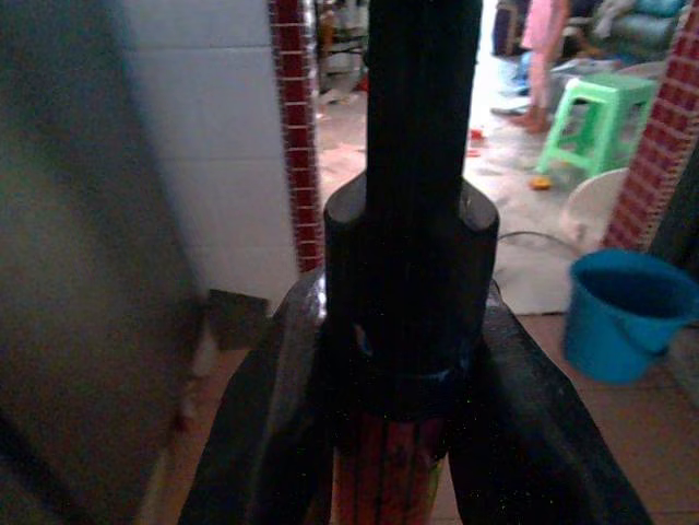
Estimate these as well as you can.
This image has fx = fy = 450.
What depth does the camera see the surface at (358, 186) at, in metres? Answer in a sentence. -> The surface at (358, 186) has a depth from the camera of 0.063 metres.
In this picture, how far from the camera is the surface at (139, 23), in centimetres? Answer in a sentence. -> The camera is separated from the surface at (139, 23) by 86.9 centimetres.
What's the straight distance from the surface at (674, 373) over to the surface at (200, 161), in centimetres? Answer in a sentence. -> In the real scene, the surface at (674, 373) and the surface at (200, 161) are separated by 124.5 centimetres, point to point.
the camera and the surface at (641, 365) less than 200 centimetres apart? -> Yes.
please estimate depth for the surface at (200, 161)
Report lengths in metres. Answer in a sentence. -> Relative to the camera, the surface at (200, 161) sits at a depth of 1.014 metres.
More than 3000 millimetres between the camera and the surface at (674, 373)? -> No.
